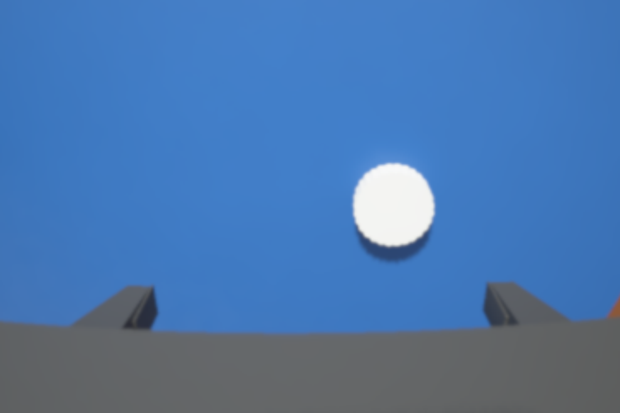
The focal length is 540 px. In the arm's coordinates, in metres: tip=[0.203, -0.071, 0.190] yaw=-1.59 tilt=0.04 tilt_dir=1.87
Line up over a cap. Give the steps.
Cap: pixel (394, 205)
Spot straight below the gripper: (332, 115)
Offset right in the image ≈ 0.036 m
Offset up in the image ≈ -0.050 m
Image right, in the arm's axes = (cos(yaw), sin(yaw)) = (cos(-1.59), sin(-1.59)) = (-0.019, -1.000)
Image up, in the arm's axes = (-sin(yaw), cos(yaw)) = (1.000, -0.019)
Move = offset right × image right + offset up × image up = 0.036 × (-0.019, -1.000) + (-0.050) × (1.000, -0.019) = (-0.051, -0.035) m
Goal = tip + move = (0.203, -0.071) + (-0.051, -0.035) = (0.152, -0.106) m
Distance to move = √((-0.051)² + (-0.035)²) = 0.062 m
Lined up before the move (within 0.02 m)? 0.062 ≥ 0.02, so no
